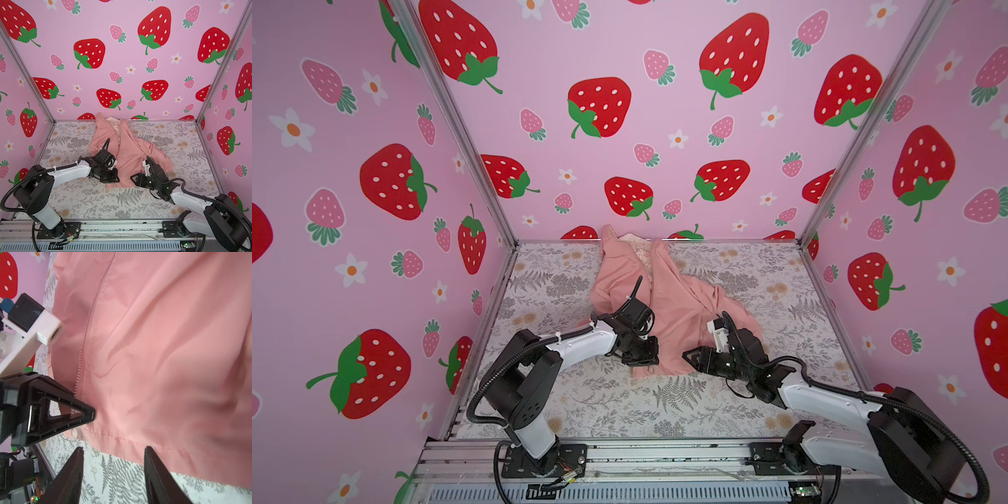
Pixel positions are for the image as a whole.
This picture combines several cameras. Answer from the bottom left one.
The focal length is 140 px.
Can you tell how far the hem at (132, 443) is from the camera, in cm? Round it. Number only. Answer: 16
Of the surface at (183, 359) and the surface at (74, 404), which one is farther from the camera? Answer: surface at (74, 404)
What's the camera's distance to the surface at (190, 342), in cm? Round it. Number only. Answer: 12
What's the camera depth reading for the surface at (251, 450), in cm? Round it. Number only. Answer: 11
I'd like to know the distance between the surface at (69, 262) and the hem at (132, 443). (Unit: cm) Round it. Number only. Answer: 30
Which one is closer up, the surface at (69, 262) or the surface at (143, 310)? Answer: surface at (143, 310)
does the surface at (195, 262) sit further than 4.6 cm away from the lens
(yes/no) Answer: yes
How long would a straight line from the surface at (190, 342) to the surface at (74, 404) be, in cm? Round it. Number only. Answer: 13
